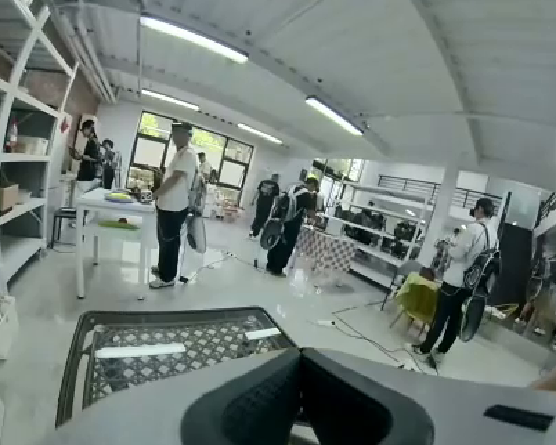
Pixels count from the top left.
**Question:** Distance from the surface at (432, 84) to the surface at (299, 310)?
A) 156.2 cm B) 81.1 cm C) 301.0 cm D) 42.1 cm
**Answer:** C

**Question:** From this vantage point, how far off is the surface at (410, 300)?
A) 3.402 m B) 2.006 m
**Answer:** B

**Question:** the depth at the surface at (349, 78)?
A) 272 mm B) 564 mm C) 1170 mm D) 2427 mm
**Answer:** D

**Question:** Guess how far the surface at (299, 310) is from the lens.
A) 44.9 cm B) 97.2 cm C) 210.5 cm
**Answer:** C

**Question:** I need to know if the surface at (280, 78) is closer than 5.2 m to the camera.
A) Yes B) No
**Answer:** A

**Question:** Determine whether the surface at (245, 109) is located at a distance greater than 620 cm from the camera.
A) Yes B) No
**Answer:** B

